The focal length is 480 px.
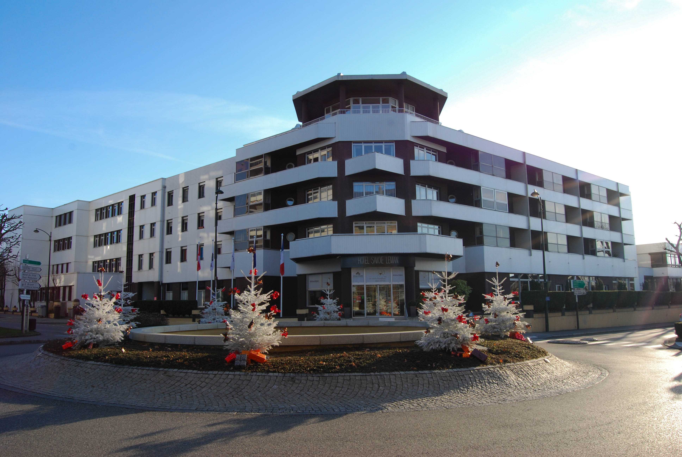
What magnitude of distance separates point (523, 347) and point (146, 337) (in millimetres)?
11072

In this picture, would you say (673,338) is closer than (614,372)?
No

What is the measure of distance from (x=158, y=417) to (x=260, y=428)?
2015 millimetres

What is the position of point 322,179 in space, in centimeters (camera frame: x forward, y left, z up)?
(3828, 146, 391)

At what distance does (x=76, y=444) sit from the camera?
6.79m

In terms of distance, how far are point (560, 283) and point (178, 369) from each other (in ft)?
149

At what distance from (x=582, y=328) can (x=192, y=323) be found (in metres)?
30.5

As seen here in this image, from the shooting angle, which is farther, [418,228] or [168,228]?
[168,228]

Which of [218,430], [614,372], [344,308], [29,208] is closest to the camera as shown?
[218,430]

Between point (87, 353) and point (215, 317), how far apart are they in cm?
1261

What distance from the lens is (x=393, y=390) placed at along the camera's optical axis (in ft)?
32.4

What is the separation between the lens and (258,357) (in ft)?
35.1

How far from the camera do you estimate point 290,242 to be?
3791cm

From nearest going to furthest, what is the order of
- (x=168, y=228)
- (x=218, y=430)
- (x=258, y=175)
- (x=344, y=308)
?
(x=218, y=430) < (x=344, y=308) < (x=258, y=175) < (x=168, y=228)

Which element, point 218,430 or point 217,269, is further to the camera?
point 217,269

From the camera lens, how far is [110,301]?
14.4 metres

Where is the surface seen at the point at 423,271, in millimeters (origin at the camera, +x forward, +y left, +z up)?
(38000, -6550, -3446)

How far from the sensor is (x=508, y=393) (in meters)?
10.4

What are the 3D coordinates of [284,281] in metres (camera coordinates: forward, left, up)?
(42.31, 4.99, -4.66)

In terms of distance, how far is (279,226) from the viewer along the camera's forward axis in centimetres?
4138

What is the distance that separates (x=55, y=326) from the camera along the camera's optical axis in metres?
36.4

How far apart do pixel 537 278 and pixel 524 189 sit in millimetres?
8595

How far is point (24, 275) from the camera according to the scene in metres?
23.7
